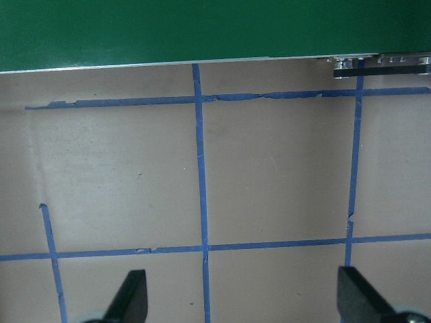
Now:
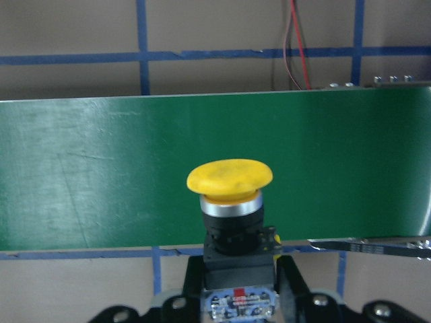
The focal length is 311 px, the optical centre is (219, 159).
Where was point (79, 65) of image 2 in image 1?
out of view
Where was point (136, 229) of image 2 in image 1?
[192, 45]
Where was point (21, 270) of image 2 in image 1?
[79, 119]
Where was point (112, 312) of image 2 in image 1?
on the gripper
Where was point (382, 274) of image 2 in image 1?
[392, 119]
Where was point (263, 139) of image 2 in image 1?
out of view
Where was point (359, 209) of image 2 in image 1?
[377, 28]
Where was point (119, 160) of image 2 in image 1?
out of view
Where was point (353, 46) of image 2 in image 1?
out of view
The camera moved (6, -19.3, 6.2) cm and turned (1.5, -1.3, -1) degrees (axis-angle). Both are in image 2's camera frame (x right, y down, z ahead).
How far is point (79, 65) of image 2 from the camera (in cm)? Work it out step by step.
Match in image 1: out of view, so can't triangulate
Estimated depth ≈ 34.3 cm
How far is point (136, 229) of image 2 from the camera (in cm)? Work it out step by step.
Match in image 1: (192, 45)
Lens distortion: small
Without the rotation = (192, 45) rotated by (-1.5, 1.3, 1) degrees = (201, 54)
Shift in y = 54 − 229 = -175 px
Pixels from centre = 54 − 159 = -105 px
Depth = (focal length × move down − pixels from centre × move ahead) / shift = (311 × (-19.3) − (-105) × 6.2) / (-175) = (-6002.3 − (-651)) / (-175) = -5351.3 / (-175) = 30.6 cm
